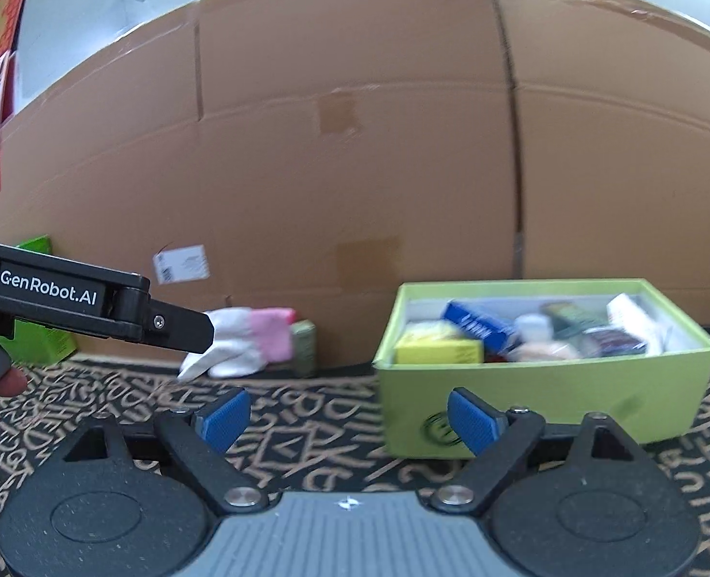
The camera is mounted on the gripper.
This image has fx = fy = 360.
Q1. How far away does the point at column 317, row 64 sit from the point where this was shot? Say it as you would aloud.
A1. thirty-three centimetres

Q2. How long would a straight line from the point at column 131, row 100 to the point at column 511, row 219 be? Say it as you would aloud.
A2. forty-nine centimetres

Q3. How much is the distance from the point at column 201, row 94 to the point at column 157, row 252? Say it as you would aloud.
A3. twenty-one centimetres

